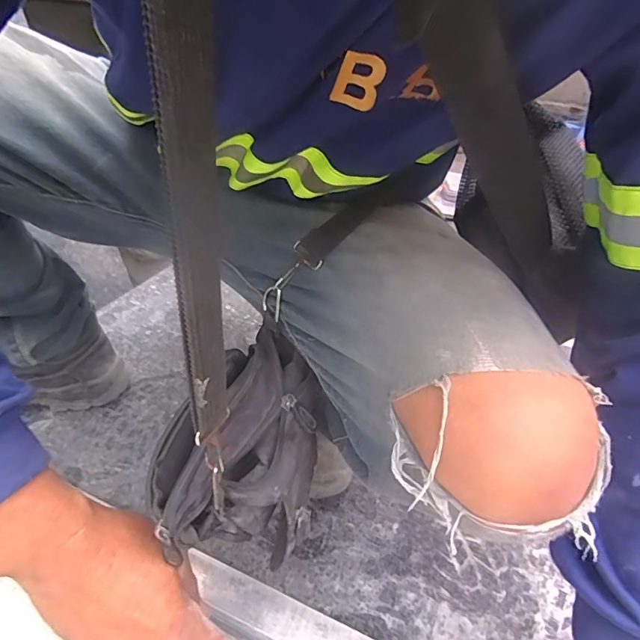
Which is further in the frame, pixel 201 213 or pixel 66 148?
pixel 66 148

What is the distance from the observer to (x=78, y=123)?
0.367 metres

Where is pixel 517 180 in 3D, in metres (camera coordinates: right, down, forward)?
(0.113, -0.080, 0.258)

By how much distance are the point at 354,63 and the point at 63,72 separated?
28.8 cm

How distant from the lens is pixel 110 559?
10.91 inches

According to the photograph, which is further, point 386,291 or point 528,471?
point 386,291

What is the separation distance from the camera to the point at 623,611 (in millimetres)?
274

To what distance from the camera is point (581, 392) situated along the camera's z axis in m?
0.241

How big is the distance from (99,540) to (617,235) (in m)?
0.352

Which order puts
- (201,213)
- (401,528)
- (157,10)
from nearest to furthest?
(157,10)
(201,213)
(401,528)

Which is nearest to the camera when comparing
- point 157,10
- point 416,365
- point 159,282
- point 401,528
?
point 157,10

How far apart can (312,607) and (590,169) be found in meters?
0.452

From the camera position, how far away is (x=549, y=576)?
0.493 meters

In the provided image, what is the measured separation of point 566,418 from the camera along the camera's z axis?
0.227m

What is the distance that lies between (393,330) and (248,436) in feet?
0.399

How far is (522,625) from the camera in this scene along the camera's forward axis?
0.451 meters

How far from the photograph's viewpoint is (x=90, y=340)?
23.64 inches

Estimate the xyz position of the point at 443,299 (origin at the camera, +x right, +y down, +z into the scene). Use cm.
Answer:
(7.7, -1.3, 27.8)

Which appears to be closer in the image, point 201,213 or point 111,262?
point 201,213

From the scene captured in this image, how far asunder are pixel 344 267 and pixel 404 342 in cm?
8.9

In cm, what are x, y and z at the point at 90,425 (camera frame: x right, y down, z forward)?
(-31.3, 14.5, 61.4)

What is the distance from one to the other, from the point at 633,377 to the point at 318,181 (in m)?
0.237

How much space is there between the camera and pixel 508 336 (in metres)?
0.252
